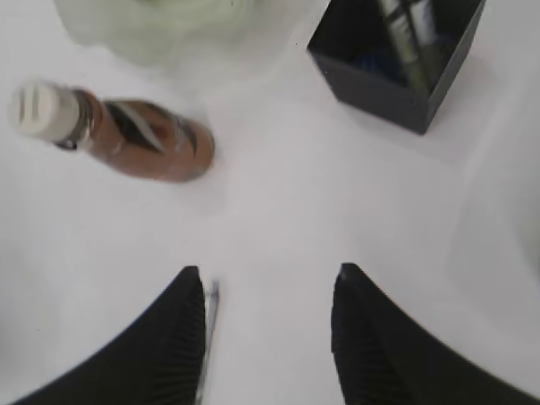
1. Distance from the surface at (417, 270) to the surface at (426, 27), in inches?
6.4 inches
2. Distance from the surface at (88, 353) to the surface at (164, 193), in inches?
6.1 inches
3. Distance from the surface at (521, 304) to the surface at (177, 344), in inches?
10.9 inches
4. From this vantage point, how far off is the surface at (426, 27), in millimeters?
257 millimeters
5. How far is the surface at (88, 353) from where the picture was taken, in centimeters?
39.2 centimeters
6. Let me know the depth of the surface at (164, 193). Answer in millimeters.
379 millimeters
